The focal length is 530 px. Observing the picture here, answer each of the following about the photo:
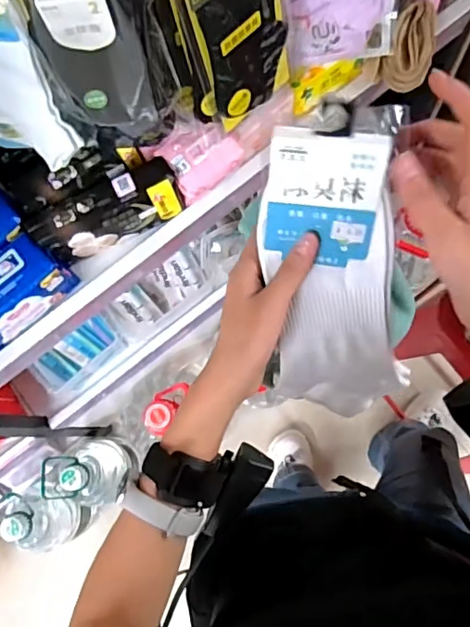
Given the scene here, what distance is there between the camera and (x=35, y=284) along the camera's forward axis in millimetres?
599

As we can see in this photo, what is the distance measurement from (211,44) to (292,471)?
989mm

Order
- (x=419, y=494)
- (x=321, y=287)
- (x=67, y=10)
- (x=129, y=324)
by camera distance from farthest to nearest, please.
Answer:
1. (x=129, y=324)
2. (x=419, y=494)
3. (x=67, y=10)
4. (x=321, y=287)

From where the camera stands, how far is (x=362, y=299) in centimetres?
36.8

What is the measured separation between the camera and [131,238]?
68.1 centimetres

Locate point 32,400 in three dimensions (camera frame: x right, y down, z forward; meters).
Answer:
(-0.405, 0.177, 1.049)

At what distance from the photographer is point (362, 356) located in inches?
15.41

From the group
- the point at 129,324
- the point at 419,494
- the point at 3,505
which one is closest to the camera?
the point at 419,494

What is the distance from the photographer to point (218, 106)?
0.551 meters

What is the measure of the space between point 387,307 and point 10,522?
1007 mm

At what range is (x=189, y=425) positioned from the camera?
353 millimetres

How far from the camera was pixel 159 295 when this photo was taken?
1024mm

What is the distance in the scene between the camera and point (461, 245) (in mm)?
318

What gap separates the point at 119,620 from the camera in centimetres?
33.4

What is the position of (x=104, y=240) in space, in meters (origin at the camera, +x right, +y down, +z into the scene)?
(-0.155, -0.084, 0.640)

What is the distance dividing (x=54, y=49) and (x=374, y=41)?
34.9cm

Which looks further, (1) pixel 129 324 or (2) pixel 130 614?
(1) pixel 129 324

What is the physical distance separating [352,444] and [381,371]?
973 millimetres

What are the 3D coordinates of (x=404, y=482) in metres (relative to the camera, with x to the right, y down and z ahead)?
(0.222, 0.222, 0.667)

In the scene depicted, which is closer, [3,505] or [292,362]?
[292,362]

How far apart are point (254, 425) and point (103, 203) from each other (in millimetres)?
855

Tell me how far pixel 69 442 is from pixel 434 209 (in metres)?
1.135

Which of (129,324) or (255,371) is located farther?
(129,324)
